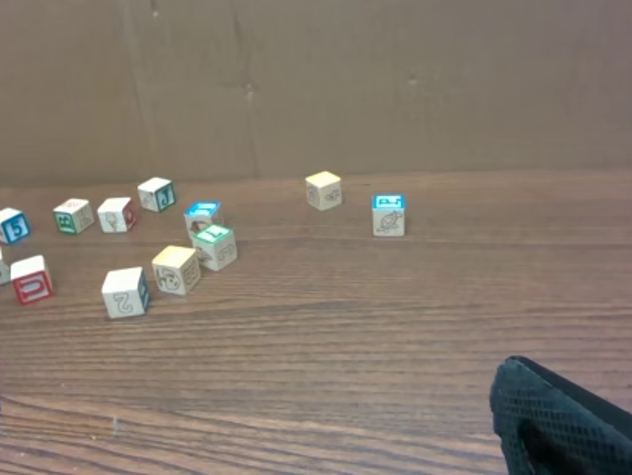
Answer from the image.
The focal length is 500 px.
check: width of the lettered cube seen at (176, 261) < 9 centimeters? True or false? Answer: True.
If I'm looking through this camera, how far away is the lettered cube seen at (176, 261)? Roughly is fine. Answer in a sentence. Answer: From where the picture was taken, the lettered cube seen at (176, 261) is about 43 centimeters away.
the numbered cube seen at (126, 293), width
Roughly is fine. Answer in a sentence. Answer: The estimated width of the numbered cube seen at (126, 293) is 4 centimeters.
